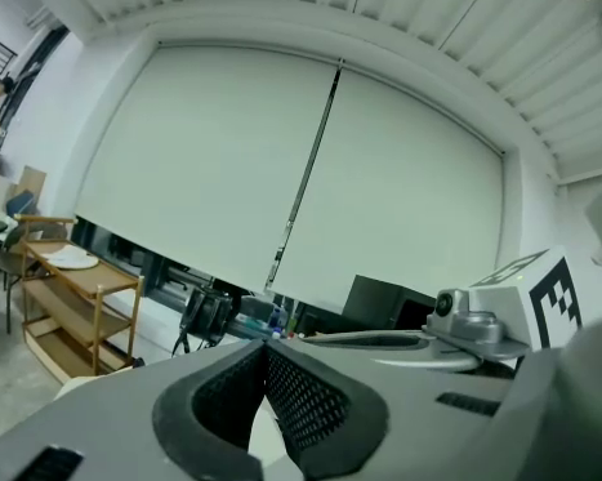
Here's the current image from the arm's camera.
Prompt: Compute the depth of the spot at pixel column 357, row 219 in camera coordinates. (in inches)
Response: 46.0 in

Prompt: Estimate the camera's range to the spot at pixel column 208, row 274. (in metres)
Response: 1.050 m

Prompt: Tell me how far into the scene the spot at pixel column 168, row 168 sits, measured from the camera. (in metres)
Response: 1.048 m

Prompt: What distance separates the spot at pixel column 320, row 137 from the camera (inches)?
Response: 46.3 in

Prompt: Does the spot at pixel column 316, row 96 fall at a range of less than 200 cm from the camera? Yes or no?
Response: Yes

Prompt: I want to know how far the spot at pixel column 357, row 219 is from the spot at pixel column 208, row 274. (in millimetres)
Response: 947 mm

